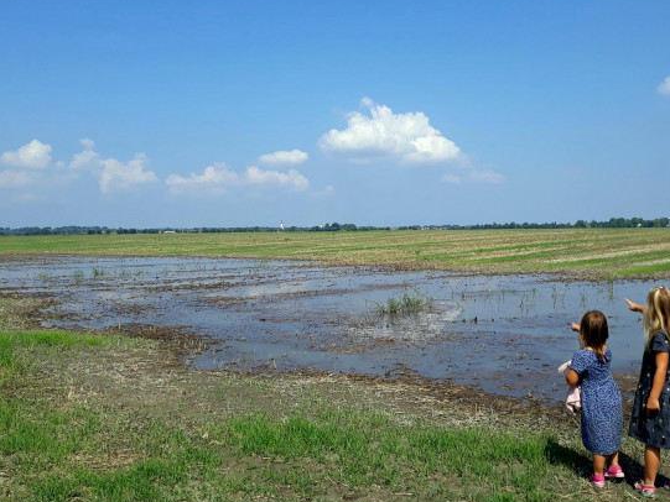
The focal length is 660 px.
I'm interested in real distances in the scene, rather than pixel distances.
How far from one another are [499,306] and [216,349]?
11207 millimetres

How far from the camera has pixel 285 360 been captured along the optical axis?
1484 cm

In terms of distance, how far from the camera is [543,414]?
9.74 meters

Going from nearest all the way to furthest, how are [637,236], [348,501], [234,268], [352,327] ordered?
[348,501] → [352,327] → [234,268] → [637,236]

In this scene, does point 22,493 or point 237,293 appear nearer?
point 22,493

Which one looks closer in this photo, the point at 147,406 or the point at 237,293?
the point at 147,406

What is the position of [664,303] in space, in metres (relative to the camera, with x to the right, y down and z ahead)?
(3.14, 0.50, 6.11)

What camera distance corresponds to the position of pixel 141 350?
52.1 feet

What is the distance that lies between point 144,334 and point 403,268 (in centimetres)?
2602

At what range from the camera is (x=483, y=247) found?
197 ft

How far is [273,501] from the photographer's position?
660 centimetres

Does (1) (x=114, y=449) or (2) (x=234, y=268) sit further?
(2) (x=234, y=268)

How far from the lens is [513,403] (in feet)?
34.4

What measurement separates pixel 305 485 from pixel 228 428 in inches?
89.9

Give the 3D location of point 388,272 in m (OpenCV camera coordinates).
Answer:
(3.31, 1.33, 40.61)

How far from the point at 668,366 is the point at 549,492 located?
5.62 feet

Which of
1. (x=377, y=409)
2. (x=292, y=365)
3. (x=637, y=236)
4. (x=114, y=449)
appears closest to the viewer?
(x=114, y=449)

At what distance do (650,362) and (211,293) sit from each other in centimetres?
2560

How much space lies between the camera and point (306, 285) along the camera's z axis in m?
33.8

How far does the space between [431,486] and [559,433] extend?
2.67m

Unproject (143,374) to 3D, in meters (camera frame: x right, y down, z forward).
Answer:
(-3.68, 2.36, 13.06)

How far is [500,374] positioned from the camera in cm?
1280

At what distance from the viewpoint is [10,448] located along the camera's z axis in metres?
8.13
